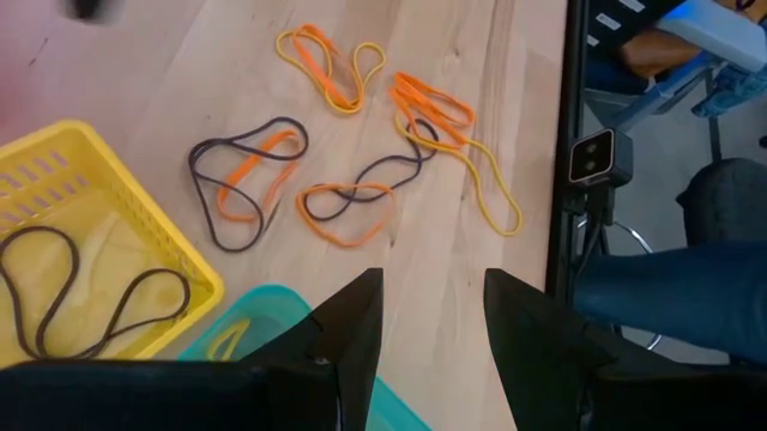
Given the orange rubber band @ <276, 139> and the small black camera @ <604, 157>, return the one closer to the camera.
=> The orange rubber band
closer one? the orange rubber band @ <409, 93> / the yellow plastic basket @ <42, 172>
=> The yellow plastic basket
